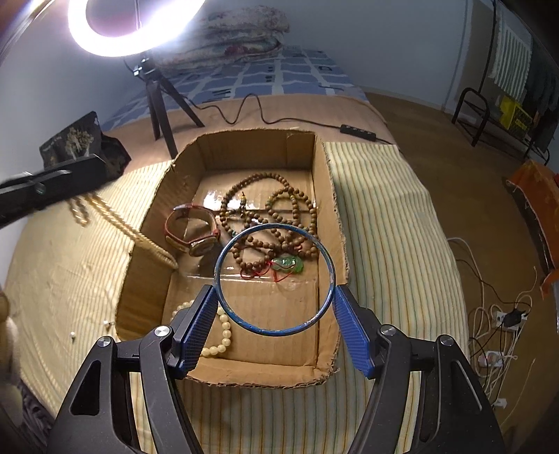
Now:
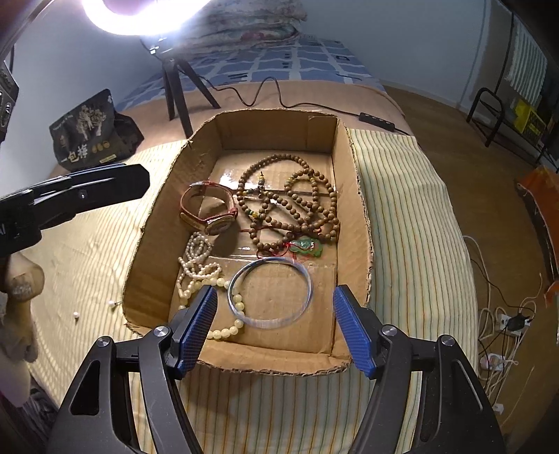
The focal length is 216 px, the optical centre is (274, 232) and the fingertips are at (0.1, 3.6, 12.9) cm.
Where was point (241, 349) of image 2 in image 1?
[230, 365]
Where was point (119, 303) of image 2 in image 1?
[113, 323]
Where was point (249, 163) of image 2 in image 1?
[232, 183]
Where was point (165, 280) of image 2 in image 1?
[155, 301]
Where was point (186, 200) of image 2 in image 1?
[171, 223]
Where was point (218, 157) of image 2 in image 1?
[201, 178]
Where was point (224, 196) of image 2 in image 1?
[207, 217]
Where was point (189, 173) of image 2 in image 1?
[174, 196]
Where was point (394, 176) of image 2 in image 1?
[375, 188]
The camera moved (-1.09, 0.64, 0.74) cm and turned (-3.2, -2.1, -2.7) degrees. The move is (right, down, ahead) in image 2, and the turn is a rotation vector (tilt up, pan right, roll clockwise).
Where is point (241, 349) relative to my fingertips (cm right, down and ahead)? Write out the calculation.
Same point in image 1: (230, 365)
Lens distortion: too large to triangulate
Estimated depth ~ 14.8 cm
Right of the camera ~ -2.6 cm
Down from the camera ~ 9.1 cm
From the fingertips = (right, down, depth) - fingertips = (-2.6, 9.1, 14.8) - (0.1, 3.6, 12.9) = (-2.7, 5.5, 1.9) cm
Between the fingers? no
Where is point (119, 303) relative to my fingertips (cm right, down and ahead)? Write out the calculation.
Same point in image 1: (113, 323)
Lens distortion: too large to triangulate
Estimated depth ~ 18.8 cm
Right of the camera ~ -17.6 cm
Down from the camera ~ 8.1 cm
From the fingertips = (right, down, depth) - fingertips = (-17.6, 8.1, 18.8) - (0.1, 3.6, 12.9) = (-17.7, 4.5, 5.9) cm
Between the fingers? no
